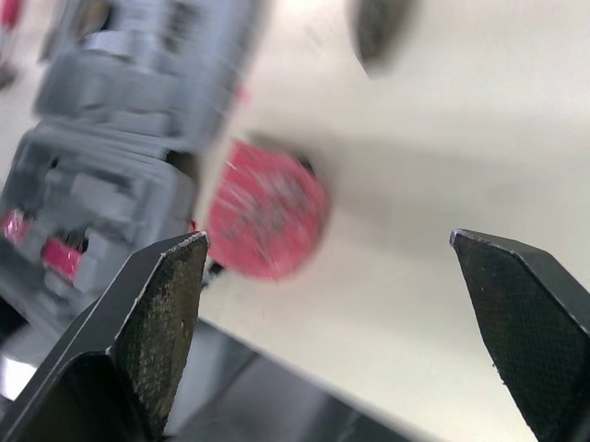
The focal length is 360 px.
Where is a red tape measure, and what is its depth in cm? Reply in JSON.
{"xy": [267, 221], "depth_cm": 17.1}
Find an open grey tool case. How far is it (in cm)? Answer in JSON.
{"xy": [111, 139], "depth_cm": 25.1}
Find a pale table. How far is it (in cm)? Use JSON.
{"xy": [442, 128], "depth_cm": 15.2}
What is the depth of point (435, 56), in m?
0.160
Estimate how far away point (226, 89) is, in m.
0.215
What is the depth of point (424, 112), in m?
0.158
